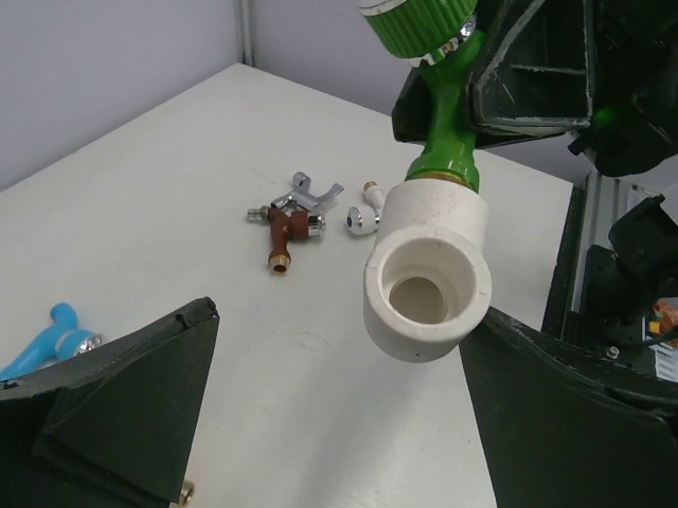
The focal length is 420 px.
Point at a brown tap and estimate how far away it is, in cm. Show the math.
Position in the image: (298, 227)
Edges: (271, 239), (322, 216)
Size in pixels = √((322 − 271)² + (239 − 216)²) = 56 px
Physical size ≈ 7.1 cm
Distance = focal length × physical size ÷ size in pixels = 420 × 7.1 ÷ 56 = 53.2 cm
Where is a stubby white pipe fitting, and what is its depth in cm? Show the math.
Position in the image: (427, 274)
Edges: (364, 270), (488, 270)
Size in pixels = 488 − 364 = 124 px
Physical size ≈ 3.5 cm
Distance = focal length × physical size ÷ size in pixels = 420 × 3.5 ÷ 124 = 11.9 cm
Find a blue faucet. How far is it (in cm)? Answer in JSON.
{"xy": [59, 341], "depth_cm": 38.6}
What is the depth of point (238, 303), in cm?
47.3
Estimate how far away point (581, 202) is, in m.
0.68
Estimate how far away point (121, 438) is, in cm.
8.4
